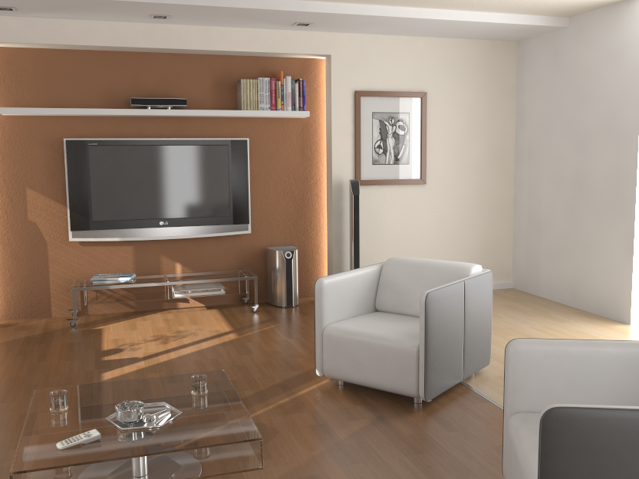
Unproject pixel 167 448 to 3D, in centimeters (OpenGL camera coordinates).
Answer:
(-57, -78, -256)

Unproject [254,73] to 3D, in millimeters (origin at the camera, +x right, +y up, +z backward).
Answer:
(-602, 1540, -6295)

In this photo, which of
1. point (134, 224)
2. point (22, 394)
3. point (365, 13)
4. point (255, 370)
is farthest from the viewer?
point (134, 224)

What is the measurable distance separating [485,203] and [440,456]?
415 centimetres

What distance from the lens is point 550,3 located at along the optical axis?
545cm

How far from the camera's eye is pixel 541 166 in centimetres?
652

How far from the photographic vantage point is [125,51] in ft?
19.5

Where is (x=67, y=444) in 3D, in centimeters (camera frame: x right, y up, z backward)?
(-95, -77, -258)

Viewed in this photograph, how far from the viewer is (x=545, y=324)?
5.54 m

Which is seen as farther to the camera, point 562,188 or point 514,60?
point 514,60

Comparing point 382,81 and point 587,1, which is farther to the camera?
point 382,81

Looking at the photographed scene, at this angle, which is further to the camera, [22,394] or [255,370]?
[255,370]

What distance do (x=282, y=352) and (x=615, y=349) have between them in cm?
268

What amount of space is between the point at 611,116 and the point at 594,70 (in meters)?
0.46

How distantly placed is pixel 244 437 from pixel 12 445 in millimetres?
1399

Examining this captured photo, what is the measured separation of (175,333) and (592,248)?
360cm

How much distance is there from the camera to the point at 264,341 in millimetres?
5141

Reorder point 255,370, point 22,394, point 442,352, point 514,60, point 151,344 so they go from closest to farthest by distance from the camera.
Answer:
point 442,352 < point 22,394 < point 255,370 < point 151,344 < point 514,60

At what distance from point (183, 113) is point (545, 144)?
11.1 feet

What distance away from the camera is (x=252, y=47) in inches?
237

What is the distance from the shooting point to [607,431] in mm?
1940

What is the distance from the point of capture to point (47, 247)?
5.93 meters

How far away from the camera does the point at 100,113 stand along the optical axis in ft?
18.9
